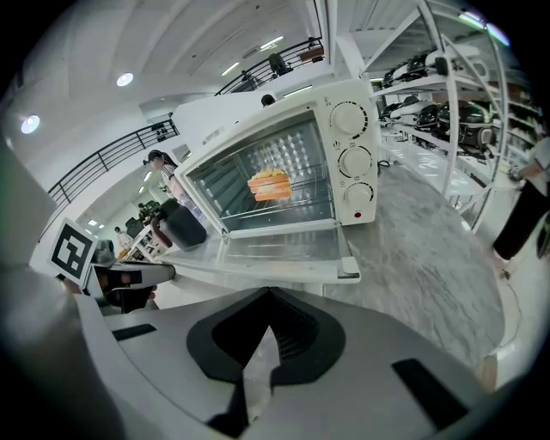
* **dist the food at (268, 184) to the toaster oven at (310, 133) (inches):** 9.4
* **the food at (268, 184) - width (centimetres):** 7.1
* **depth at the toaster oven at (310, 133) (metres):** 0.353
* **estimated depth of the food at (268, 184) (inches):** 11.7
